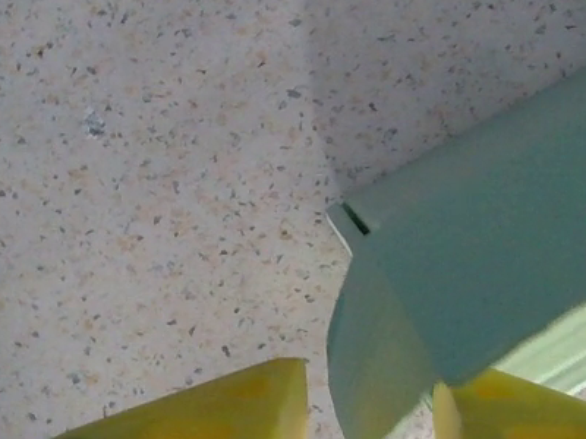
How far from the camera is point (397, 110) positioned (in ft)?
0.683

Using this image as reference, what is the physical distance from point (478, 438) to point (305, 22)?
0.570ft

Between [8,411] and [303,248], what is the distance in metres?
0.120

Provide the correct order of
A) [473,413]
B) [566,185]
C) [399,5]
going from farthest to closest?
1. [399,5]
2. [566,185]
3. [473,413]

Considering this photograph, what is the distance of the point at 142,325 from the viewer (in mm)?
216

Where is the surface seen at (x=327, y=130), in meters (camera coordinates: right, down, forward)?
(0.013, -0.033, 0.210)

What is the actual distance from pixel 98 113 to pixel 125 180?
26mm

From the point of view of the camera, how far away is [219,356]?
0.708ft

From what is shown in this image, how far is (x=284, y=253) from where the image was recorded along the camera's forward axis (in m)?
0.213

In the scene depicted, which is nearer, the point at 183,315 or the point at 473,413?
the point at 473,413

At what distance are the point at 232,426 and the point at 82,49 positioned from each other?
178 millimetres

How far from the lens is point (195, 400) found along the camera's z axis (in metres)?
0.078

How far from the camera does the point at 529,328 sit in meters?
0.085

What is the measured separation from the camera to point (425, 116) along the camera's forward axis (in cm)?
20.8

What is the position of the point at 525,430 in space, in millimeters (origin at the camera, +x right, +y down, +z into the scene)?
(29, 26, 69)

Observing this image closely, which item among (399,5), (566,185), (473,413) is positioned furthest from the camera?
(399,5)

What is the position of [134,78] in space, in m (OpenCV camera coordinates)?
(-0.057, -0.051, 0.211)

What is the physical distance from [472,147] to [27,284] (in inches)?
6.50

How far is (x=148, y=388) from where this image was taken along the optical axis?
8.56 inches

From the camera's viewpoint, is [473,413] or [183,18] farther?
[183,18]

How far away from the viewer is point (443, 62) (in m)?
0.206

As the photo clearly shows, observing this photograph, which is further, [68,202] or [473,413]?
[68,202]

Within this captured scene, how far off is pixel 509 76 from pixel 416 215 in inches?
5.08
